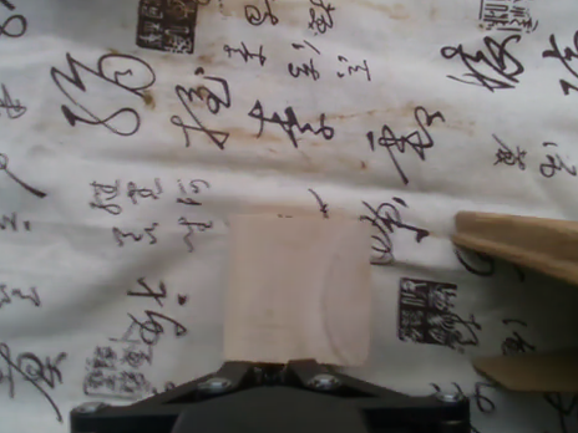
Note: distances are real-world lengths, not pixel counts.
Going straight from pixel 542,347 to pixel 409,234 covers 8.3 cm.
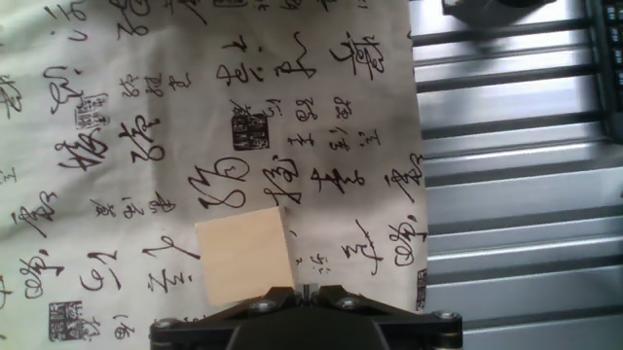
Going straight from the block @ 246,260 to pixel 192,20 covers 20.9 cm.
